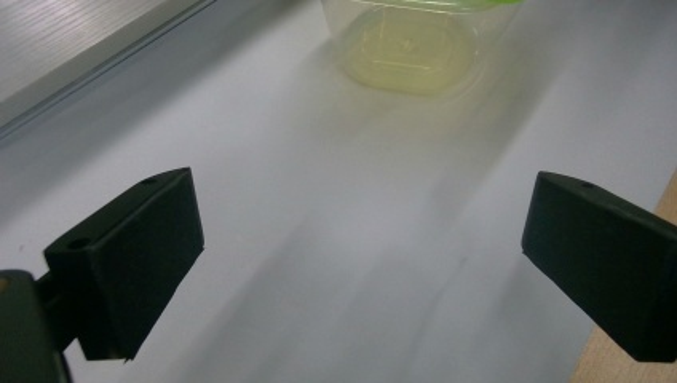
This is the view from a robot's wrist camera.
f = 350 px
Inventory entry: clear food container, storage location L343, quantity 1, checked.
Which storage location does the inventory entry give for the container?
L343
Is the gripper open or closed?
The gripper is open, with a wide gap between its two fingers.
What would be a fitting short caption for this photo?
Black gripper fingers facing a clear plastic container
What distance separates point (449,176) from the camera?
about 14.4 centimeters
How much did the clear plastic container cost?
Can't tell from the photo.
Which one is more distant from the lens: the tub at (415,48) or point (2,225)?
the tub at (415,48)
